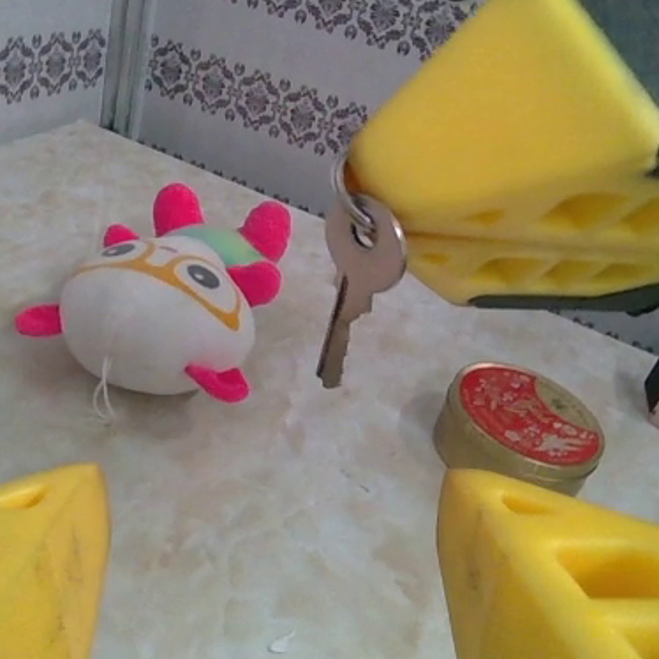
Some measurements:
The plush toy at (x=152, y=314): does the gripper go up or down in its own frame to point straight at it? down
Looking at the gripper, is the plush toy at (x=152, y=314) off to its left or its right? left
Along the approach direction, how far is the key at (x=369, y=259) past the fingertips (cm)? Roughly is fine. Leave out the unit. 2
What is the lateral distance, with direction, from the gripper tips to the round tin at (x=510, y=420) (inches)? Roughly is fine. 6 to the right
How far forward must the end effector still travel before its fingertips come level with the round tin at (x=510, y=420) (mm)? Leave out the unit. 272
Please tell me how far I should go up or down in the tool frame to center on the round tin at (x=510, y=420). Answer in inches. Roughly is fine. 8 down
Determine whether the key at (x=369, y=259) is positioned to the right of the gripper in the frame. Yes.
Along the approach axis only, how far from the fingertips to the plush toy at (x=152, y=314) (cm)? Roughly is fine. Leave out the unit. 27
